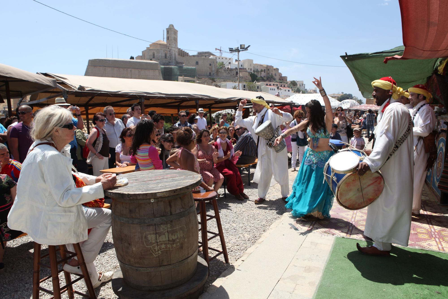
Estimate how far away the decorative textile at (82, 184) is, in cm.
267.8
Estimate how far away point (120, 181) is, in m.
2.492
